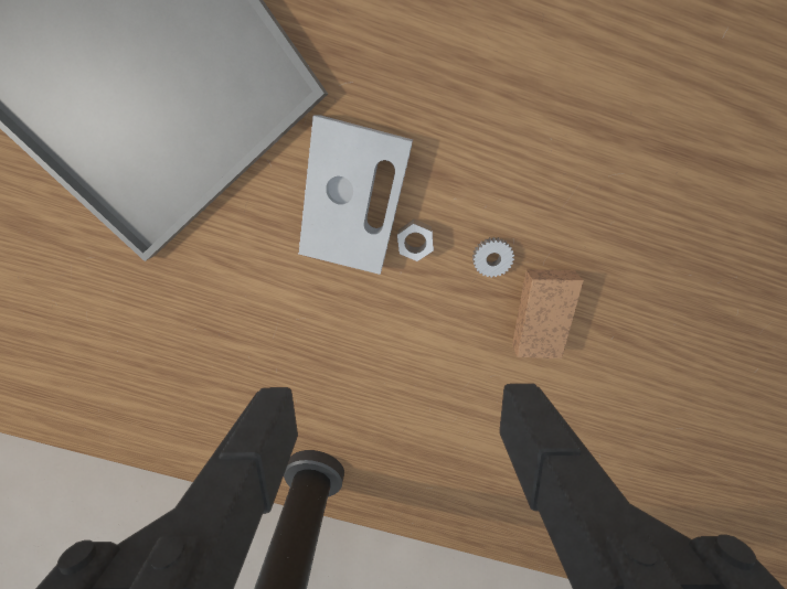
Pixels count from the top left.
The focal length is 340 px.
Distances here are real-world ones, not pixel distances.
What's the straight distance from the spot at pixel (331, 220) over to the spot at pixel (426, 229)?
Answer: about 0.088 metres
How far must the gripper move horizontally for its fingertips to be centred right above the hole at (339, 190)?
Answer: about 0.070 metres
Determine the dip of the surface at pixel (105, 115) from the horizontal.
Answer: about 0°
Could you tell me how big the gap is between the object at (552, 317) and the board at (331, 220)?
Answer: about 0.139 metres
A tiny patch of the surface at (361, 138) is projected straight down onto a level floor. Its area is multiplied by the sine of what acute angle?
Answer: about 90°
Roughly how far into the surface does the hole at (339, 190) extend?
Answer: about 0.008 metres
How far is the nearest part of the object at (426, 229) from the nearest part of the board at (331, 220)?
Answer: about 0.007 metres
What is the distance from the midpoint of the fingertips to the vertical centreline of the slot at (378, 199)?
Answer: about 0.035 metres
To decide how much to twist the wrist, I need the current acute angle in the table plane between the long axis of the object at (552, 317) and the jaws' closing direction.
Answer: about 90°
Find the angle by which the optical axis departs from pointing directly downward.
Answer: about 29°
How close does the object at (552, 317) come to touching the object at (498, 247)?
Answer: about 0.019 metres
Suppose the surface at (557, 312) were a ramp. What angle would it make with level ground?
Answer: about 0°
